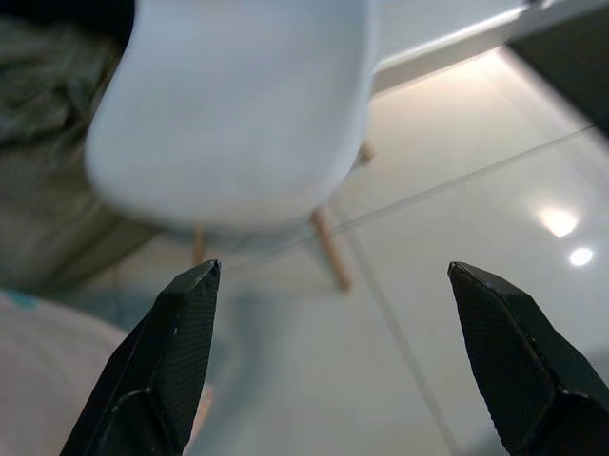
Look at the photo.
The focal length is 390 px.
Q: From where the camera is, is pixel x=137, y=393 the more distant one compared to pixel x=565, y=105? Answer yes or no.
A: no
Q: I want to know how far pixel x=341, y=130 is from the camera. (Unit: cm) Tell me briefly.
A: Around 48.5 cm.
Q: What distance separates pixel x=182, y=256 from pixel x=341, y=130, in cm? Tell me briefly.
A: Approximately 54.3 cm.
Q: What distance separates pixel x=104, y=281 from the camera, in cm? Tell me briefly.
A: Around 87.1 cm.
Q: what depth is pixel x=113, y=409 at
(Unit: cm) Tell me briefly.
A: 6.4 cm.
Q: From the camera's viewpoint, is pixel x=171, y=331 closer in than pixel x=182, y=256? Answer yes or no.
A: yes
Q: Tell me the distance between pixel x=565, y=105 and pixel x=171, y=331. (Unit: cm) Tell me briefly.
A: That's roughly 113.1 cm.
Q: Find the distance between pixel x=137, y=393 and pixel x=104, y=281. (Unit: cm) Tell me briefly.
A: approx 91.8 cm
